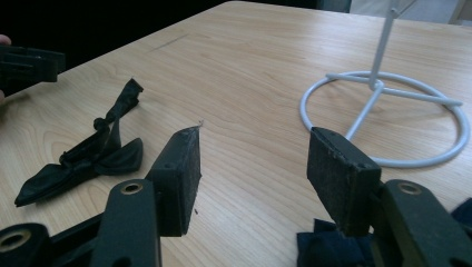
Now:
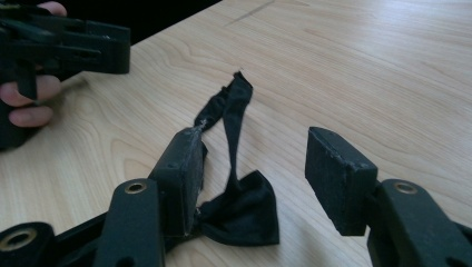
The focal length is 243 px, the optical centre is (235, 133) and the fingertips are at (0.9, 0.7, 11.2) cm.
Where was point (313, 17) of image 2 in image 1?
[209, 45]
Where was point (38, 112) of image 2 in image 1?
out of view
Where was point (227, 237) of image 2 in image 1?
[110, 171]
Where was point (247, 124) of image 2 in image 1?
[142, 113]
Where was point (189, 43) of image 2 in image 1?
[117, 66]
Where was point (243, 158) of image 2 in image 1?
[132, 132]
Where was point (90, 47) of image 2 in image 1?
[25, 63]
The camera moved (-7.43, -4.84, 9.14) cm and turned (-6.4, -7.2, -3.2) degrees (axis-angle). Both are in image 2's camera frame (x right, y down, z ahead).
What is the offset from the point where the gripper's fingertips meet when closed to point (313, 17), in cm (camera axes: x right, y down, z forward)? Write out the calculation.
In image 1: (209, 45)
Lens distortion: small
Corrected for the turn = (209, 45) rotated by (6.4, 7.2, 3.2) degrees = (245, 13)
Disparity in x = 245 - 313 = -68 px
Pixels from centre = 245 - 235 = 10 px
Depth = (focal length * move right - pixels from centre * move ahead) / disparity = (243 * (-7.43) - 10 * 9.14) / (-68) = (-1805.49 - 91.4) / (-68) = -1896.89 / (-68) = 27.9 cm
Right of the camera: about 9.0 cm
Down from the camera: about -13.5 cm
Offset = (right, down, depth) - fingertips = (9.0, -13.5, 27.9) - (0.9, 0.7, 11.2) = (8.1, -14.2, 16.7) cm
Would closing now pinch that exact spot? no
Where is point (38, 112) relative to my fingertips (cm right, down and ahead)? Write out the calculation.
In image 1: out of view, so can't triangulate
Estimated depth: about 21.6 cm
Right of the camera: about -17.7 cm
Down from the camera: about -1.8 cm
Offset = (right, down, depth) - fingertips = (-17.7, -1.8, 21.6) - (0.9, 0.7, 11.2) = (-18.6, -2.5, 10.4) cm
Would closing now pinch that exact spot? no
